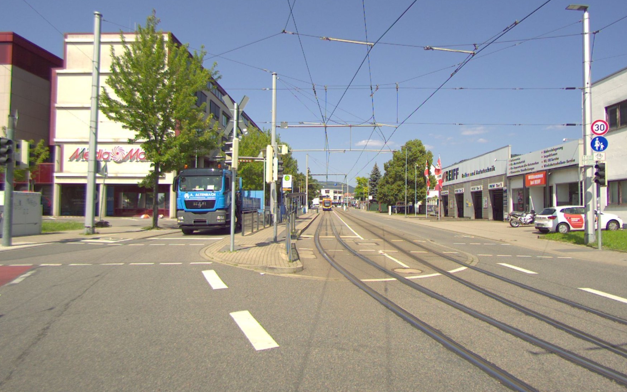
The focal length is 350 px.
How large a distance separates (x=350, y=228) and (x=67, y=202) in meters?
37.7

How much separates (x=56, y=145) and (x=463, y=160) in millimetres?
45148

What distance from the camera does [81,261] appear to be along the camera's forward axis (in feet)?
27.6

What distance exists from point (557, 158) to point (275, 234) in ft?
69.5

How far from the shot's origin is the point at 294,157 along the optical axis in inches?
2380

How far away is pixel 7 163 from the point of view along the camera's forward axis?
10.9 meters

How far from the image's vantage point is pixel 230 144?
33.6 ft

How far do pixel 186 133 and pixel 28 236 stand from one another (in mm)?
7856

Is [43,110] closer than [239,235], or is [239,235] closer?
[239,235]

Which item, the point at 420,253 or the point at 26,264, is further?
the point at 420,253

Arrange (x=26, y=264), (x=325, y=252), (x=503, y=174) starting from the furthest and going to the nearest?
(x=503, y=174)
(x=325, y=252)
(x=26, y=264)

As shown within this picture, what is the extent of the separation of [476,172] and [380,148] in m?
20.2

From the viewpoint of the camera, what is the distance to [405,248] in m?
12.1

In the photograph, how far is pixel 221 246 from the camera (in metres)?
10.9

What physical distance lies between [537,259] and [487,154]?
28266mm

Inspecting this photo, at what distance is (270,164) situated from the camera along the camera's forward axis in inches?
549

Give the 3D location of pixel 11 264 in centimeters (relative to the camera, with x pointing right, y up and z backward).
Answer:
(-680, -148, -800)

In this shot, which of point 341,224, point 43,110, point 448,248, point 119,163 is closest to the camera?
point 448,248

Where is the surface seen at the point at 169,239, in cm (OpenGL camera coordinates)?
(-531, -154, -1302)

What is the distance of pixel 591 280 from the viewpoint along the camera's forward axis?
727 centimetres

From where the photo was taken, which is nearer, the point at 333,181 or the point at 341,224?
the point at 341,224

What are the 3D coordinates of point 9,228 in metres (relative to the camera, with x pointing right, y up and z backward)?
(-11.24, -1.14, -13.11)

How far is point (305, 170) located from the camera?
60735 mm
